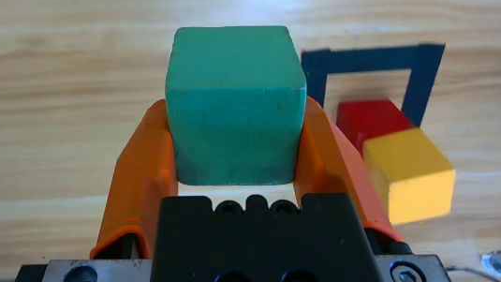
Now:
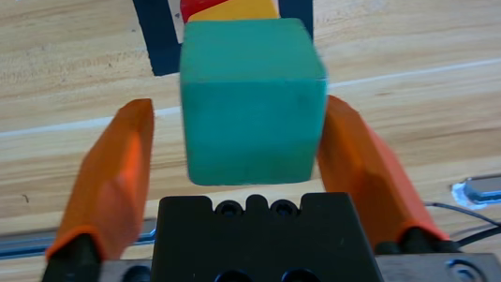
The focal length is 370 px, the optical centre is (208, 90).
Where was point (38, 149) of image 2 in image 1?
hidden
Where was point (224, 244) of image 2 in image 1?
on the gripper
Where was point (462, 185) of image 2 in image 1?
[488, 256]
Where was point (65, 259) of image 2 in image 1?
on the gripper
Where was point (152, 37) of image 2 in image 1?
hidden
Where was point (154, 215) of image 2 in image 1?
hidden
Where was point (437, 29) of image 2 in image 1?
[497, 148]
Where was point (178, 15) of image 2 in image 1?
hidden
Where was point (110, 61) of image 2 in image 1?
hidden
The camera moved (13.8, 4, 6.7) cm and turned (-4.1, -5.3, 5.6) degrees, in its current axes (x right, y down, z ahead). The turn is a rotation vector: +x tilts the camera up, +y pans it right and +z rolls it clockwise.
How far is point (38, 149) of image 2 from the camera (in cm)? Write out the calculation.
Same point in image 1: hidden, so can't triangulate
Depth by eye ≈ 27.4 cm
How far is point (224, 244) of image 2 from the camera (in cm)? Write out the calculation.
Same point in image 1: it moves with the camera, so can't triangulate
Depth by eye ≈ 6.9 cm
